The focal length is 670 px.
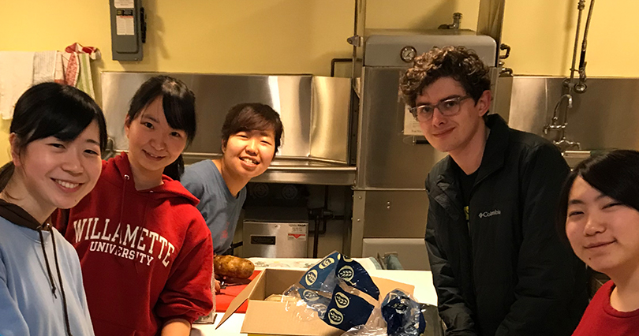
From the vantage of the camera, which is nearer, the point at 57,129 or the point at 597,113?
the point at 57,129

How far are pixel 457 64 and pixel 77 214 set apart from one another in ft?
3.33

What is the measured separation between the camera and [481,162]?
173 cm

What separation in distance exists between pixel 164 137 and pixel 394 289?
0.72 metres

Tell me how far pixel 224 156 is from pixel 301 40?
1.77 m

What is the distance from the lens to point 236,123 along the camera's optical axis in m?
2.18

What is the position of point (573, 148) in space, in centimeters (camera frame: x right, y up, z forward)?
(141, 11, 386)

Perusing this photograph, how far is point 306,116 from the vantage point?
3.85 meters

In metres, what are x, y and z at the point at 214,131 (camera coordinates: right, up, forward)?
(-0.60, 0.21, 3.78)

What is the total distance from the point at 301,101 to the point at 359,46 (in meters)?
0.56

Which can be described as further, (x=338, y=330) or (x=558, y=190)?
(x=558, y=190)

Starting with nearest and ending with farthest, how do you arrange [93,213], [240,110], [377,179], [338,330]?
[338,330]
[93,213]
[240,110]
[377,179]

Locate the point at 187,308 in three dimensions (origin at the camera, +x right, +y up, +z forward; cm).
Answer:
(-33, -35, 162)

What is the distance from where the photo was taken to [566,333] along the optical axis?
172 centimetres

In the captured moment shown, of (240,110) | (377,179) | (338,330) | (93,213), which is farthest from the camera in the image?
(377,179)

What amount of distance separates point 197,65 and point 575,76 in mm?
2130

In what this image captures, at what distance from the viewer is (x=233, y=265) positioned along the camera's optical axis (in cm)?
194

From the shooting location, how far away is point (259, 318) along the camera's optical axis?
1.26 meters

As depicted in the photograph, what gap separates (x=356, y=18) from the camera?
11.3ft

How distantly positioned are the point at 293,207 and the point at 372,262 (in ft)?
4.87

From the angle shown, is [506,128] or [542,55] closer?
[506,128]

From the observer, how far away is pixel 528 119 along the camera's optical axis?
3.88m

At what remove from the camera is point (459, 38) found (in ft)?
10.8
